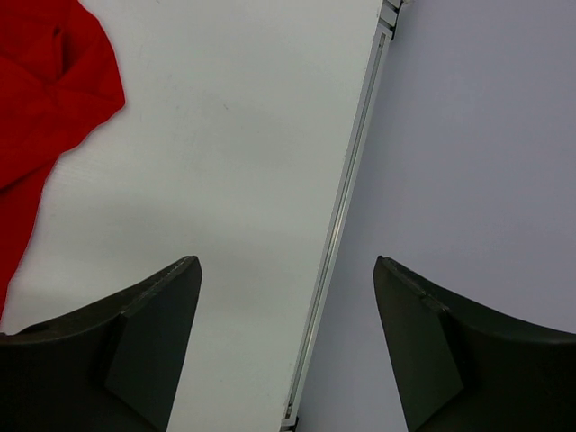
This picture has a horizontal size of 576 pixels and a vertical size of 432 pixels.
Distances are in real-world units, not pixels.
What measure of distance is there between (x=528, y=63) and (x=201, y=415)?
0.530 metres

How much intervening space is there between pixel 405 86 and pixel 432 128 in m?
0.089

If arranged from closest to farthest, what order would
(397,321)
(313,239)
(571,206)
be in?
(397,321) → (571,206) → (313,239)

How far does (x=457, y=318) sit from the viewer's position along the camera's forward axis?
3.11 inches

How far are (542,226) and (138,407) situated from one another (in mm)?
361

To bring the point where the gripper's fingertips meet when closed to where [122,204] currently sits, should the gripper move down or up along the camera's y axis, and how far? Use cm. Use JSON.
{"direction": "up", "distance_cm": 3.1}

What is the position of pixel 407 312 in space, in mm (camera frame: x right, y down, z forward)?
(37, 29, 105)

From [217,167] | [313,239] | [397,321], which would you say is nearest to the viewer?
[397,321]

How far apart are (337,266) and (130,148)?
12.36 inches

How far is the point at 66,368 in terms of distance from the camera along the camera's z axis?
0.202 feet

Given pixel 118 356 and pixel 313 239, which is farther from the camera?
pixel 313 239

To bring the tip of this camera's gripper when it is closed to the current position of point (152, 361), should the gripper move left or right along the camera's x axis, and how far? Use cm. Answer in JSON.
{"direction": "left", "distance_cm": 3.7}

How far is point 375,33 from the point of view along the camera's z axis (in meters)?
0.505

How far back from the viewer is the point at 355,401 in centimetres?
44.3

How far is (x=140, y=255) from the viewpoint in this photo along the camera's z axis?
14.39 inches

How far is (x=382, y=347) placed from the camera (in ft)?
1.411

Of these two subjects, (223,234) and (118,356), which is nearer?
(118,356)

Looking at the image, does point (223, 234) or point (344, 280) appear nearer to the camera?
point (223, 234)

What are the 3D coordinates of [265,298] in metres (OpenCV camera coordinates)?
(-0.023, 0.104, 0.441)

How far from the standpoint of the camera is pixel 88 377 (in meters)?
0.068

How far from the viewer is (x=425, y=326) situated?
0.299 feet

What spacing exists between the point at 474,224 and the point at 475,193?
3.5 centimetres

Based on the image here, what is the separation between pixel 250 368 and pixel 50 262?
0.255 meters

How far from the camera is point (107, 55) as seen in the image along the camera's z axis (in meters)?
0.331

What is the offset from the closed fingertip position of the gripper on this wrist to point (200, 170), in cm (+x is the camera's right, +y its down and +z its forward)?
(-9.3, -6.9, 24.0)

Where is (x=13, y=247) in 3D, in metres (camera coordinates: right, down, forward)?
(-0.240, 0.029, 0.310)

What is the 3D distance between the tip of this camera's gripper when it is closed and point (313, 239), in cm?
32.2
